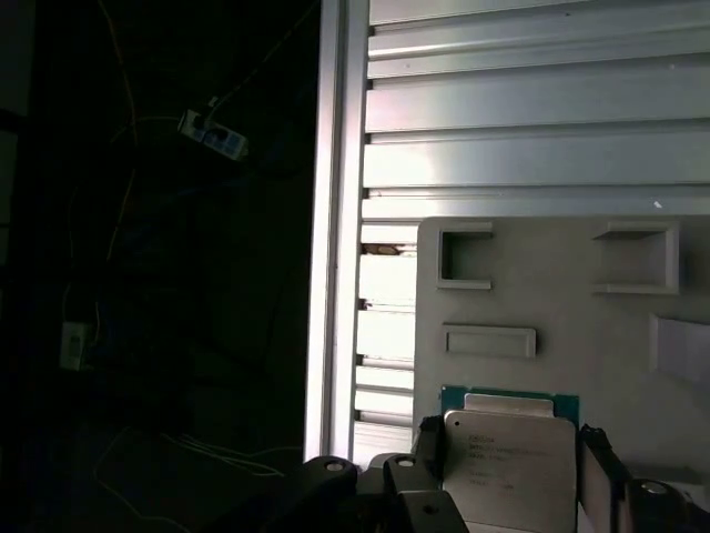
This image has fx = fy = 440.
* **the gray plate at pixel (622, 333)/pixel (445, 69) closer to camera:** the gray plate at pixel (622, 333)
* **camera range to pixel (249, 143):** 119 cm
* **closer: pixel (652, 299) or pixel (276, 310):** pixel (652, 299)
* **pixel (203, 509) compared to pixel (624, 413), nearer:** pixel (624, 413)
